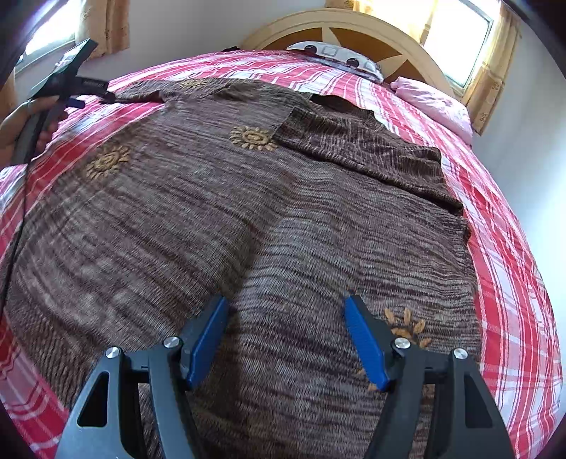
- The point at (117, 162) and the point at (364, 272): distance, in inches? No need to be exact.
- 9 inches
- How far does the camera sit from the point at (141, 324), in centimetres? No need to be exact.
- 9 centimetres
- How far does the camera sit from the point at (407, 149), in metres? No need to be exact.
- 0.28 metres
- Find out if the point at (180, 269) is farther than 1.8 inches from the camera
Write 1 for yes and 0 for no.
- 1
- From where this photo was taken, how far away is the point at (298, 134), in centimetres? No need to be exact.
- 22 centimetres
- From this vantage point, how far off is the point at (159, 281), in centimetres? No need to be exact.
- 10 centimetres
